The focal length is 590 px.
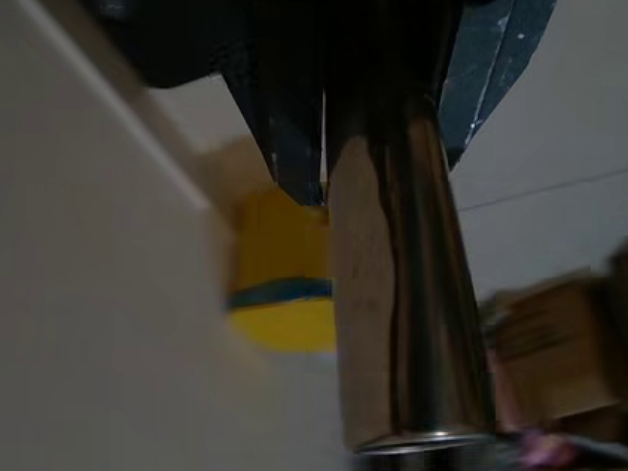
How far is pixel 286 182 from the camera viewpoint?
0.09m

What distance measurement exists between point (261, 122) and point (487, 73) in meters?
0.03

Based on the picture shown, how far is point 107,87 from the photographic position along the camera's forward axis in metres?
0.78

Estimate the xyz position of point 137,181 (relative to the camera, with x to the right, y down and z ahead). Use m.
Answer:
(-0.243, -0.074, 0.812)

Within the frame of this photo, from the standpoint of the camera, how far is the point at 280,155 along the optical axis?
0.273 feet

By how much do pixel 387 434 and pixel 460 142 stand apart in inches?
1.50

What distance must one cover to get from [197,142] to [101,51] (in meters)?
0.21

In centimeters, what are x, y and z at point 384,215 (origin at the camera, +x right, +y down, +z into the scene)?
(0.8, -0.2, 6.8)

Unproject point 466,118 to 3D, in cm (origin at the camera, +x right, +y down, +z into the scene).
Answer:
(1.9, -1.5, 7.4)

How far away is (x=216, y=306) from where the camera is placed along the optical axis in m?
0.93

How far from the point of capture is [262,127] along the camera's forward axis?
3.19 inches

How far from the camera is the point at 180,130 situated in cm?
92.3

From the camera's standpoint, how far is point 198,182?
37.97 inches

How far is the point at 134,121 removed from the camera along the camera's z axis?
2.711ft

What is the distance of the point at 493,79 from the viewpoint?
0.228 feet
